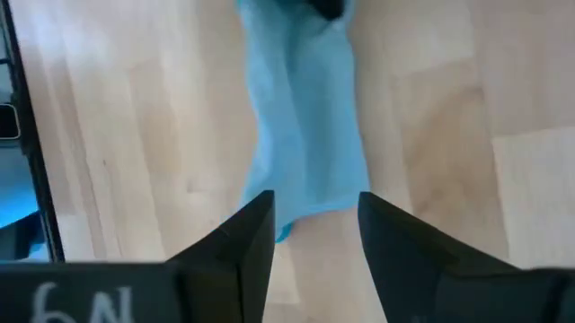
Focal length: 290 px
Where along the depth axis is the spot at pixel (x=51, y=127), counting from the camera (m)? Format: JSON
Answer: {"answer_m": 0.335}
How far away does the spot at pixel (x=427, y=180) sit from the point where this was shot (m)? Format: JSON
Answer: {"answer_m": 0.179}
Please compute the straight-line distance between the spot at pixel (x=51, y=127) and the spot at pixel (x=114, y=32). Report lengths in m. Format: JSON
Answer: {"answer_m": 0.149}
